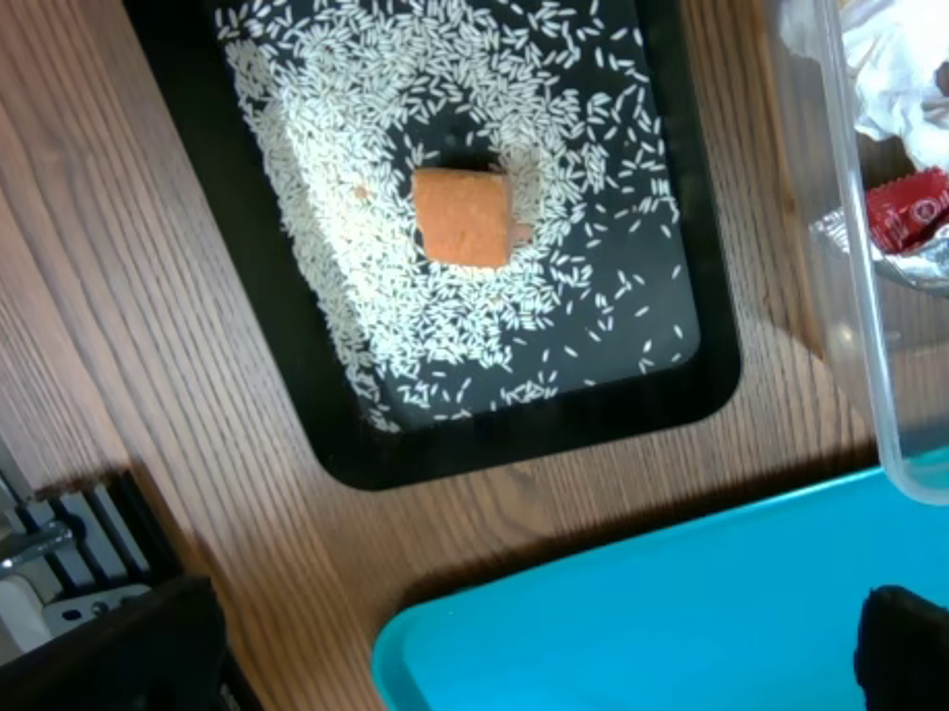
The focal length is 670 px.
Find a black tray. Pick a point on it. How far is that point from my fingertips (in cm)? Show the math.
Where the fingertips would meet: pixel (535, 611), depth ≈ 9.5 cm
Black tray: pixel (708, 393), depth ≈ 29.0 cm
Ahead = object depth - fingertip depth = 29.0 - 9.5 = 19.5 cm
Right of the fingertips ≈ 7.3 cm
Down from the fingertips ≈ -2.5 cm
Straight-line distance = sqrt(ahead^2 + right^2 + down^2) = sqrt(19.5^2 + 7.3^2 + (-2.5)^2) = 21.0 cm
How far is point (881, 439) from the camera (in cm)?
21.7
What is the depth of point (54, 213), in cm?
30.3
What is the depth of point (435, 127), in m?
0.277
